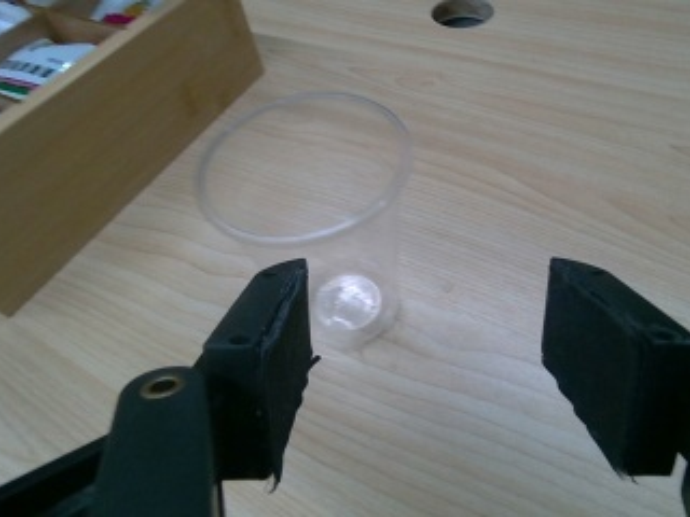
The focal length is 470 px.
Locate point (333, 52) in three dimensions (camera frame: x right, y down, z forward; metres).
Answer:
(-0.008, -0.157, 0.358)

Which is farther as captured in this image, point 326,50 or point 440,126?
point 326,50

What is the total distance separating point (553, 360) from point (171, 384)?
0.240 feet

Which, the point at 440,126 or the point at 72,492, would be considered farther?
the point at 440,126

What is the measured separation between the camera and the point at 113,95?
0.263m

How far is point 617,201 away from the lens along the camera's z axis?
0.235 m

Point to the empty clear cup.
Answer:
(309,203)

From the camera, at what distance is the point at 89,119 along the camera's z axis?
0.257m

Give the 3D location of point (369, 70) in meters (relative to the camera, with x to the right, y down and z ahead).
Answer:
(0.019, -0.137, 0.339)

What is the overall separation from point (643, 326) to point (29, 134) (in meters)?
0.265

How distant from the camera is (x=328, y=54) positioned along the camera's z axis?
0.358 m

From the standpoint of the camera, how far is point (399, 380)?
0.659ft

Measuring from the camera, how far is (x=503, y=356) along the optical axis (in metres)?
0.199

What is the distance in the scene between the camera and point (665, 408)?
2.59 inches

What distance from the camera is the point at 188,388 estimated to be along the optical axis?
66mm

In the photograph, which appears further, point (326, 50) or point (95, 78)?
point (326, 50)

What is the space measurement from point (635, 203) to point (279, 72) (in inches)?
10.17

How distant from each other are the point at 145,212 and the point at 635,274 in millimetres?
268
